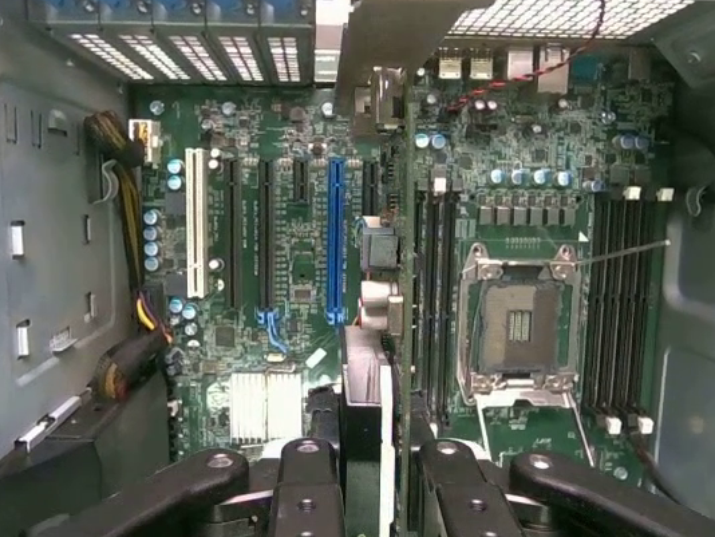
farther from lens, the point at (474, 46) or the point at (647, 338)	point at (647, 338)
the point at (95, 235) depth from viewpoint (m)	0.262
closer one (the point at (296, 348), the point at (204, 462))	point at (204, 462)
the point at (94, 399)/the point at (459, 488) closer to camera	point at (459, 488)
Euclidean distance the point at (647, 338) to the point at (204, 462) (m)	0.322
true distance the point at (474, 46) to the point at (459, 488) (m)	0.257
